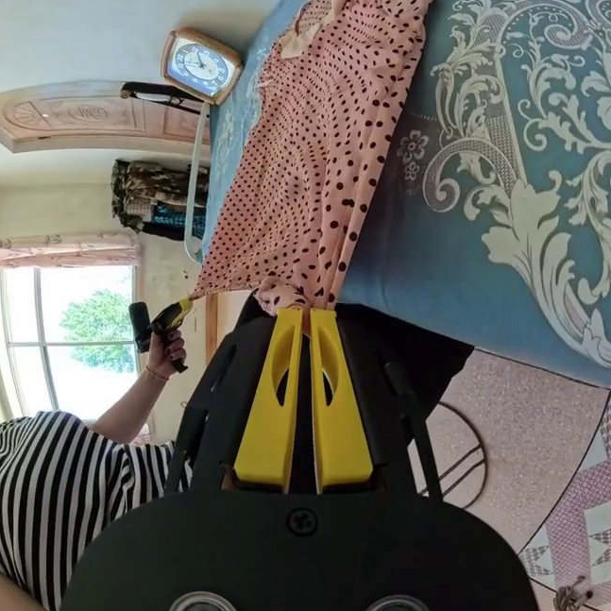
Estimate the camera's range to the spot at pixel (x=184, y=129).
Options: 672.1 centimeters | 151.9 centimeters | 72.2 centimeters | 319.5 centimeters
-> 151.9 centimeters
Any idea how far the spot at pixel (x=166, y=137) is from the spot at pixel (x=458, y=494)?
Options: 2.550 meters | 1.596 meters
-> 2.550 meters
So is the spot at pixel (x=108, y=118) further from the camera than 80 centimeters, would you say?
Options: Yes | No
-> Yes
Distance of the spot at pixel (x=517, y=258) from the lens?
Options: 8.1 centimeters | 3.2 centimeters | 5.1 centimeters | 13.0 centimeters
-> 13.0 centimeters
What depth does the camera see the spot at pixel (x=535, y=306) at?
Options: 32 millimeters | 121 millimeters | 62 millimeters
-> 121 millimeters
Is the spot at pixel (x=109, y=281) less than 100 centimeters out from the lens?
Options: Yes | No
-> No
